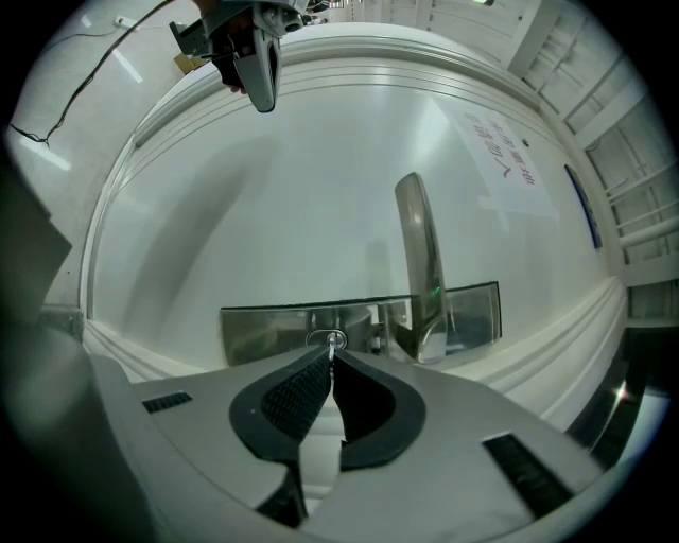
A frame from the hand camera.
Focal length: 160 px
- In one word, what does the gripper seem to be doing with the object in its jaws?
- Unlocking
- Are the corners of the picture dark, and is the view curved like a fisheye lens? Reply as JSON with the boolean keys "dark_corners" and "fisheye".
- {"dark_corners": true, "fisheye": true}
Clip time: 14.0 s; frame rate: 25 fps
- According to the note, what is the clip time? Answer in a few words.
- 14.0 s
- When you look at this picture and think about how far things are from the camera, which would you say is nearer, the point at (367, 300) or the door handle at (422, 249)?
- The door handle at (422, 249).
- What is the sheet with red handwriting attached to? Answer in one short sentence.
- The sheet is on the white door.
